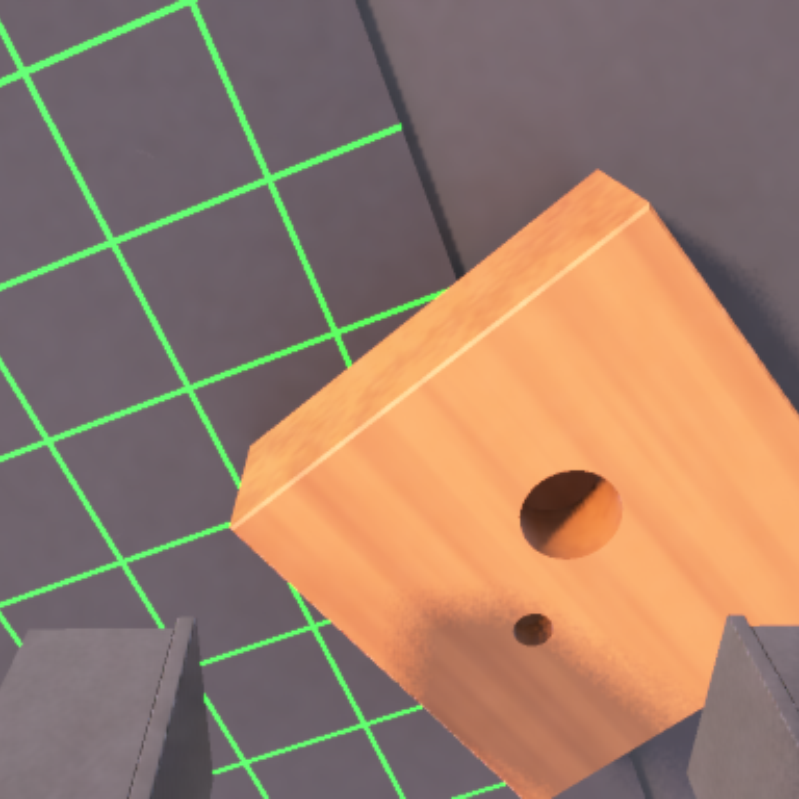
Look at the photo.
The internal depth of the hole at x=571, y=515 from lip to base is 0.014 metres.
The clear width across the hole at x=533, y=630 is 0.006 metres.
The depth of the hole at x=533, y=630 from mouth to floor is 0.005 metres.
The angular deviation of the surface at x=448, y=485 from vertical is 90°.
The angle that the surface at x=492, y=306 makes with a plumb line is 0°.
